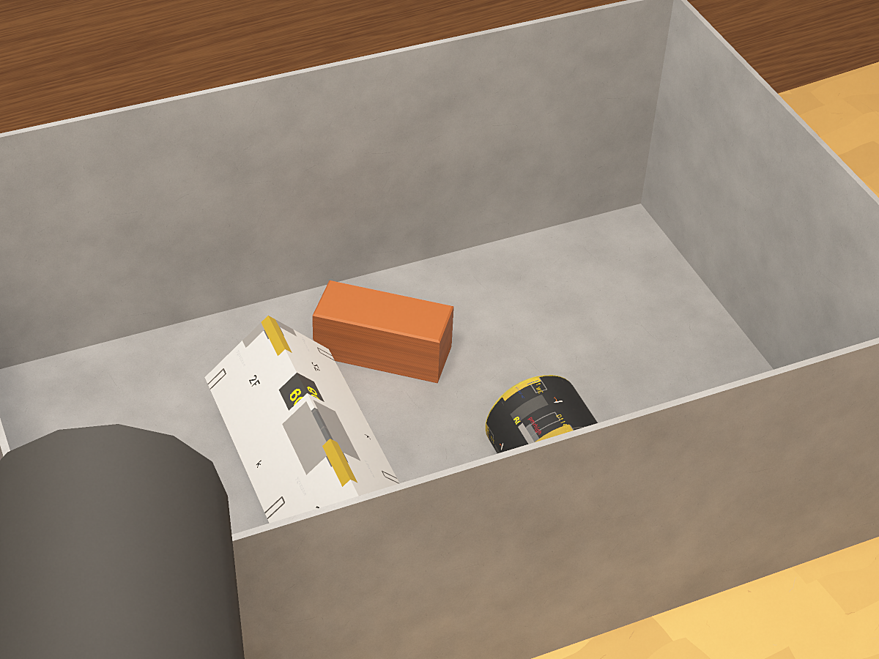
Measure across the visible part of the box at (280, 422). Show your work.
Physical size ~ 9.6 cm
Endpoints: (234, 443), (351, 391)
Size in the image = sqrt((351 - 234)**2 + (443 - 391)**2) = 128 px
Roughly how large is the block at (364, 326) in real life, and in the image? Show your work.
Physical size ~ 11.1 cm
Endpoints: (312, 315), (451, 346)
Size in the image = sqrt((451 - 312)**2 + (346 - 315)**2) = 142 px
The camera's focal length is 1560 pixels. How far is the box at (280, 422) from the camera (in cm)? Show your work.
Depth = focal length * physical size / size in the image = 1560 * 9.6 / 128 = 117.0 cm
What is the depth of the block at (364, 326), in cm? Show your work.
Depth = focal length * physical size / size in the image = 1560 * 11.1 / 142 = 121.9 cm
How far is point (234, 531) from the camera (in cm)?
111.4
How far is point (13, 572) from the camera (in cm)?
60.2
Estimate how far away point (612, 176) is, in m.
1.356
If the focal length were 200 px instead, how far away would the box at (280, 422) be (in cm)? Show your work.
Depth = focal length * physical size / size in the image = 200 * 9.6 / 128 = 15.0 cm
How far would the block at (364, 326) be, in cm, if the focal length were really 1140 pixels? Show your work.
Depth = focal length * physical size / size in the image = 1140 * 11.1 / 142 = 89.1 cm
